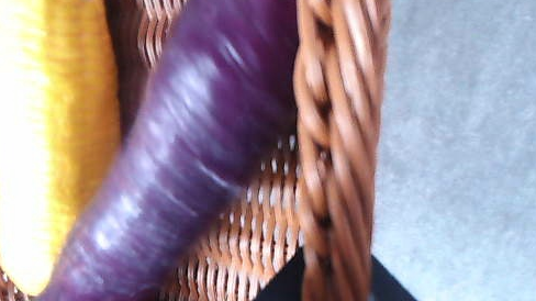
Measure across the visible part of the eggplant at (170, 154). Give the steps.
True size: about 3.6 cm
Opposite edges: (130, 134), (240, 190)
Apparent size = sqrt((240 - 130)^2 + (190 - 134)^2) = 123 px
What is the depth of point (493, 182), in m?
0.274
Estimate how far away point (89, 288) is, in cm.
16.2
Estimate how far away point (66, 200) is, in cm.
17.7
